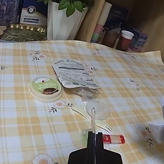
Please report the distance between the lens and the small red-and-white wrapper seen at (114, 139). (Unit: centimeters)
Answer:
The small red-and-white wrapper seen at (114, 139) sits about 37.5 cm away.
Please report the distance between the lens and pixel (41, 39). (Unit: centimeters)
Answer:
Pixel (41, 39) sits about 76.0 cm away.
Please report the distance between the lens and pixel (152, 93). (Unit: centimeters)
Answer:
Pixel (152, 93) sits about 60.2 cm away.
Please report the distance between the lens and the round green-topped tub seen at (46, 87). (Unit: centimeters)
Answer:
The round green-topped tub seen at (46, 87) sits about 43.1 cm away.
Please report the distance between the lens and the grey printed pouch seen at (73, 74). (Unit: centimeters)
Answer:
The grey printed pouch seen at (73, 74) sits about 50.4 cm away.
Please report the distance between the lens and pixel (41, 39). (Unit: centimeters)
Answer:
Pixel (41, 39) sits about 75.6 cm away.
